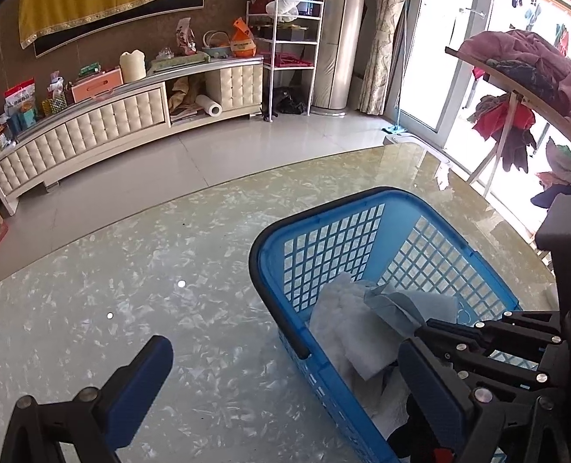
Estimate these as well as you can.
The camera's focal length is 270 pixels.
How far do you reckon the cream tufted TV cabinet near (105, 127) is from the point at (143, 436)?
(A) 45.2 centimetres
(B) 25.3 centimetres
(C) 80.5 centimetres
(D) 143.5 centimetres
(D) 143.5 centimetres

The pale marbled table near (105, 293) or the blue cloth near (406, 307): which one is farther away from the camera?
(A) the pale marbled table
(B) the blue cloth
(A) the pale marbled table

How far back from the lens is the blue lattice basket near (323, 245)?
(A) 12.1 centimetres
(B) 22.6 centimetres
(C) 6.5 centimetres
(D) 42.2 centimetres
(B) 22.6 centimetres

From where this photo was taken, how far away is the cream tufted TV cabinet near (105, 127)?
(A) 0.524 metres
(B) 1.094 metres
(B) 1.094 metres

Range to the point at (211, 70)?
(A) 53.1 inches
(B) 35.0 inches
(A) 53.1 inches

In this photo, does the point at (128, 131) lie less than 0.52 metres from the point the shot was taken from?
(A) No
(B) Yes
(A) No

